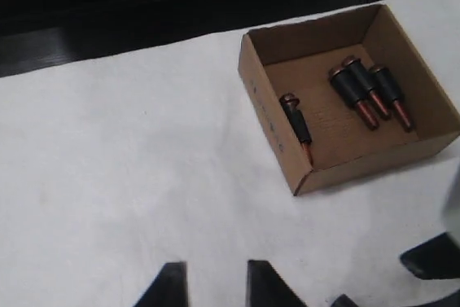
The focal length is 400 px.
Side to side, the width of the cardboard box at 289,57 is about 159 millimetres.
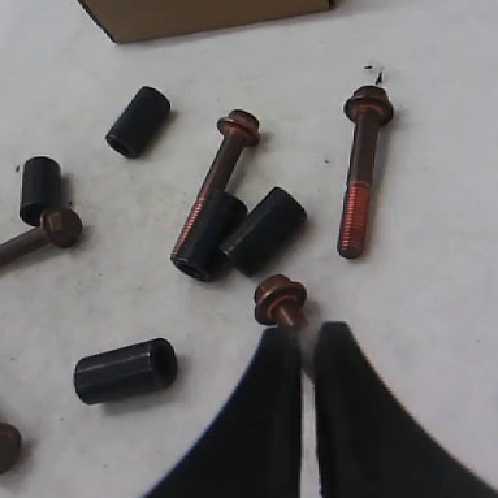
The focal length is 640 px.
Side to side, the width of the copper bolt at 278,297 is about 18 millimetres.
